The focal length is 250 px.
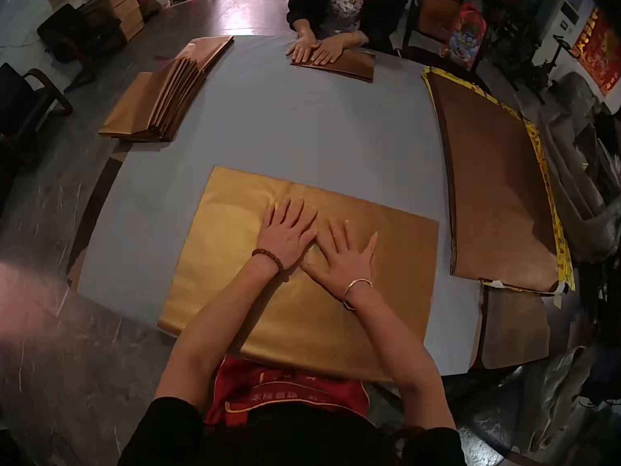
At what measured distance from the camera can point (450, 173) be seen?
0.544 meters

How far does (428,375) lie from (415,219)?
326 mm

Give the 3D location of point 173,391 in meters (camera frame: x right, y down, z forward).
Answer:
(-0.166, 0.198, 0.229)

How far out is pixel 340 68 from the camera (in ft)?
2.046

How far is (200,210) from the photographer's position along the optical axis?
18.07 inches

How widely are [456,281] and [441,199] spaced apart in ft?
0.625

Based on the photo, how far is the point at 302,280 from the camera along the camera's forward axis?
1.461 feet

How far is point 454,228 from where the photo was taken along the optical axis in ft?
1.632

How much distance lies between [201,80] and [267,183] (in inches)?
15.80

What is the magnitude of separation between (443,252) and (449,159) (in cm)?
25.0

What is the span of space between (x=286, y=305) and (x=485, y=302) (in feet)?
1.494

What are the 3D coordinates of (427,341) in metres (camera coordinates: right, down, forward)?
(0.239, 0.216, 0.429)

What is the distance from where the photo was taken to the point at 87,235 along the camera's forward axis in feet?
1.343

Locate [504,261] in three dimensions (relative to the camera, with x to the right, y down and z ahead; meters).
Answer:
(0.470, 0.066, 0.464)

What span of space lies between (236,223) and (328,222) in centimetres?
17.4

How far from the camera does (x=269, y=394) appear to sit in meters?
0.405

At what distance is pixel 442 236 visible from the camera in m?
0.495

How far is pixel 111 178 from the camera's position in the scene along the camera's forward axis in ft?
1.528
